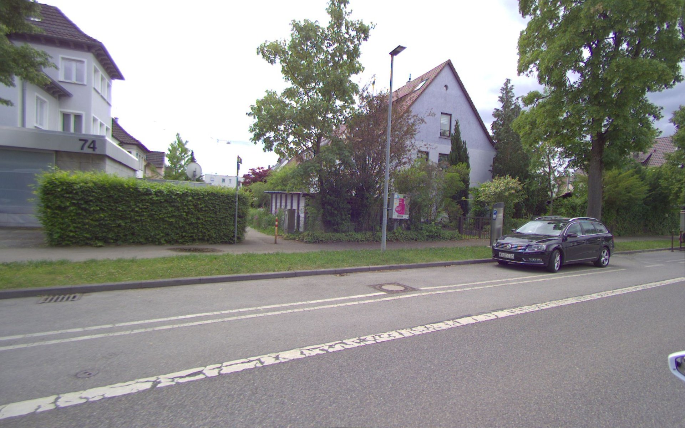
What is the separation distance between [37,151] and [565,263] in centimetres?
1861

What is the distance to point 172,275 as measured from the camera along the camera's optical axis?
22.0ft

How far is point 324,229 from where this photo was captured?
13.9 m

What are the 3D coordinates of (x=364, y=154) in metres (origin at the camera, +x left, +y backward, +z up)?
(-0.79, -14.21, 2.43)

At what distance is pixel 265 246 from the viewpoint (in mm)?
11043

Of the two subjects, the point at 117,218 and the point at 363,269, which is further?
the point at 117,218

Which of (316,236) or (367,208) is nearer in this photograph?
(316,236)

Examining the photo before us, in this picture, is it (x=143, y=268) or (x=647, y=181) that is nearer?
(x=143, y=268)

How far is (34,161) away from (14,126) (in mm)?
1248

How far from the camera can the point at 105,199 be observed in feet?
32.7

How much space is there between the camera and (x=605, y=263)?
1125 centimetres

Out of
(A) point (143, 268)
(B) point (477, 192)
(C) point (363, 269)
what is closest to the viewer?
(A) point (143, 268)

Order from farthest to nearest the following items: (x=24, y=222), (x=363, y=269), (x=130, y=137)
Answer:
(x=130, y=137) → (x=24, y=222) → (x=363, y=269)

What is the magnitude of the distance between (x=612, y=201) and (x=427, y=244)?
20466mm

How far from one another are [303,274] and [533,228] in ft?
27.5

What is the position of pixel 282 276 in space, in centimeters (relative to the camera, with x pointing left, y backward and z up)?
(136, -761, -124)

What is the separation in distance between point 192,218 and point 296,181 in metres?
4.99

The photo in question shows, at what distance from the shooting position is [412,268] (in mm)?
9226

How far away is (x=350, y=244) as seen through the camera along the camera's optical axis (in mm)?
12772

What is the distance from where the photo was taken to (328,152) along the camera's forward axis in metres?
12.9

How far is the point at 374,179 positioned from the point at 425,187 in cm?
257

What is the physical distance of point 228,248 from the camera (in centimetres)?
1035

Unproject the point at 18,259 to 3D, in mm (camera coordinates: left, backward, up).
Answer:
(6586, -7080, -839)
